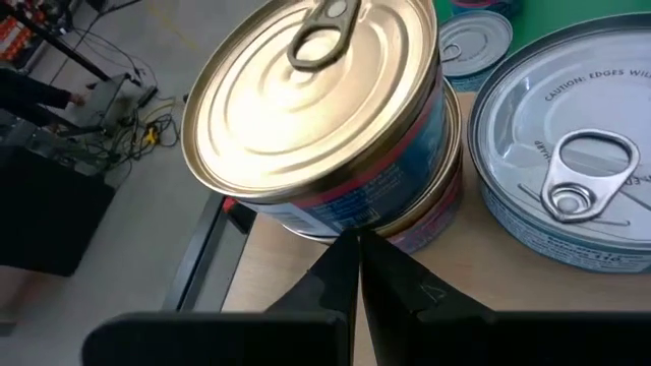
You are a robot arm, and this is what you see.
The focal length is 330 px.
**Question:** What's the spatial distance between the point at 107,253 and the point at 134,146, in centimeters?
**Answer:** 77.0 cm

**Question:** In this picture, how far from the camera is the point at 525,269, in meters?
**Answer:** 0.121 m

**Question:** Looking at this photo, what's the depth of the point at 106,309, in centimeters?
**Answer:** 170.0 cm

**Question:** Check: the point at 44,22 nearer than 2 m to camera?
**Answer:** no

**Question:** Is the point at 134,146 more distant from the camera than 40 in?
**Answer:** yes

